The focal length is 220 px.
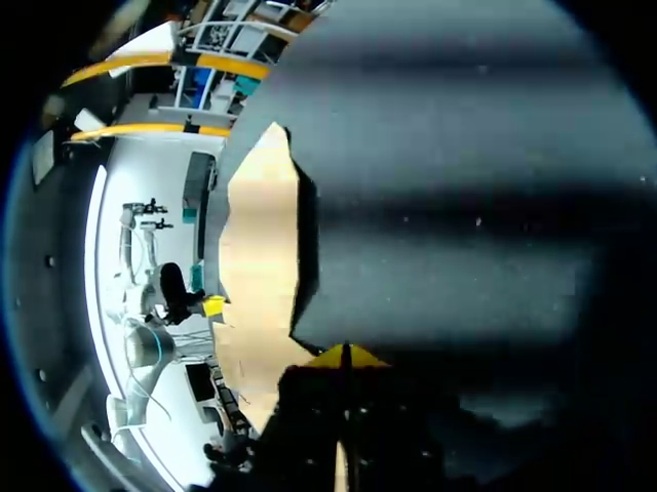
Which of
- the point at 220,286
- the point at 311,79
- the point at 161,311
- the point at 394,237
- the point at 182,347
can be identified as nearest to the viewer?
the point at 394,237

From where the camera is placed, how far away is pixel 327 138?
0.384 feet

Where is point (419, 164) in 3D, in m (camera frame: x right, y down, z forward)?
(0.030, -0.038, 0.074)

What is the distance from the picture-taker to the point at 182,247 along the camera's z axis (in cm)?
233.3

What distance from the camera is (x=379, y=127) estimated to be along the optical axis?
0.087m

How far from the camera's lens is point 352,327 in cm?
10.1

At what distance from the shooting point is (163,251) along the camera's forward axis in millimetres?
2150

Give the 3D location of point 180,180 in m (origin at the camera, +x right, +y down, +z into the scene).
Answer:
(-2.365, -1.193, 2.280)

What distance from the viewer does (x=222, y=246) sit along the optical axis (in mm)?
318

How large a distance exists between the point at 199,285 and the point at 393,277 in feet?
9.626

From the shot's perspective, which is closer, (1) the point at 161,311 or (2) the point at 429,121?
(2) the point at 429,121

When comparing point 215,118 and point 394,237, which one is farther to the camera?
point 215,118

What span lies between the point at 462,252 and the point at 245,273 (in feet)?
0.715

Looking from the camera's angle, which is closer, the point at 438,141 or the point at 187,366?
the point at 438,141

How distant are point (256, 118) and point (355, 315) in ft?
1.060

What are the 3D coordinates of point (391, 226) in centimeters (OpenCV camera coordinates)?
(1.9, -1.5, 8.5)

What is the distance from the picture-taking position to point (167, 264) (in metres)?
0.306

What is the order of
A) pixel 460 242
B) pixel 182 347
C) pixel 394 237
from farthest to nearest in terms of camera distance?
pixel 182 347 > pixel 394 237 > pixel 460 242

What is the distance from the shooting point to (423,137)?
7.1cm

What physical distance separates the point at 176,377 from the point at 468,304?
3.687 m

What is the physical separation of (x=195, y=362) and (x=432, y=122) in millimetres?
2234

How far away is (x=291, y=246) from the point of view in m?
0.135

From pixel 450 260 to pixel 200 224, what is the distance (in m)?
1.354
